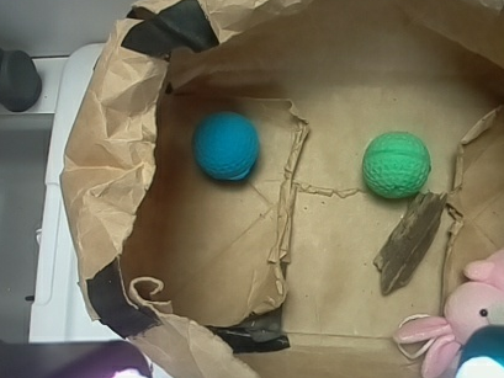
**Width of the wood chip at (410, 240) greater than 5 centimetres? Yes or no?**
No

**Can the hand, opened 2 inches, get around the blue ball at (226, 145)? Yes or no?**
Yes

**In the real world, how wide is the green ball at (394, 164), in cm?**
Probably around 3.9 centimetres.

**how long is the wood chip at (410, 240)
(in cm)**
It comes to about 6.9 centimetres.

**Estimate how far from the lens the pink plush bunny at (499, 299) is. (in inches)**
About 8.7 inches.

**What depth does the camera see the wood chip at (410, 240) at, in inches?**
I'd say 9.9 inches.

